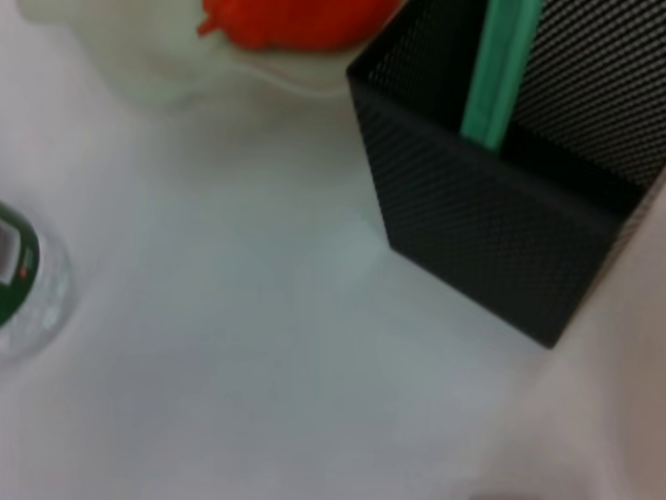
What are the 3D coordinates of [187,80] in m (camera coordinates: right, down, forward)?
(-0.068, -0.080, 0.301)

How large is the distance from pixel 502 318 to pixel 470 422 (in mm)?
39

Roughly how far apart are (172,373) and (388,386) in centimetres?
8.3

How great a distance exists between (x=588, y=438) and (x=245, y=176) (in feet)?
0.547

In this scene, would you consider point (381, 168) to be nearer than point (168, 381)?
Yes

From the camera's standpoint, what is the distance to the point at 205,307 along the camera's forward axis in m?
0.254

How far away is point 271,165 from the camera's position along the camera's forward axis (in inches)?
10.80

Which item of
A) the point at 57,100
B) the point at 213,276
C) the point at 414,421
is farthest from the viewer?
the point at 57,100

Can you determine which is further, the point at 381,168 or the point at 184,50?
the point at 184,50

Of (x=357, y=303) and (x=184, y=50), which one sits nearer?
(x=357, y=303)

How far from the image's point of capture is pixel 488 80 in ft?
0.523

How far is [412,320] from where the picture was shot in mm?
236

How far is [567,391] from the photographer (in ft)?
0.713

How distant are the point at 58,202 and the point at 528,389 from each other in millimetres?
212

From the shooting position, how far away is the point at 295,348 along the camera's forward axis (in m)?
0.240

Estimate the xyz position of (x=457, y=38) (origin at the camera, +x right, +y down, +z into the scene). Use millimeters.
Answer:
(36, -61, 184)

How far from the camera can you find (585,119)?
0.230 metres

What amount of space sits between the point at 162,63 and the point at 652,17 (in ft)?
0.706

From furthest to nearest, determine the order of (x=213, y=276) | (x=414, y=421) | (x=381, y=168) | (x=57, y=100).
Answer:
(x=57, y=100)
(x=213, y=276)
(x=414, y=421)
(x=381, y=168)

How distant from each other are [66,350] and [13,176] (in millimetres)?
93

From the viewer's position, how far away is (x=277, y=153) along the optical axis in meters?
0.276

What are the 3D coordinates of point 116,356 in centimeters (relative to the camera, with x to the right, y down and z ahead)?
(-8.5, 4.2, 25.2)

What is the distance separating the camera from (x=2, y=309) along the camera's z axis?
227 millimetres
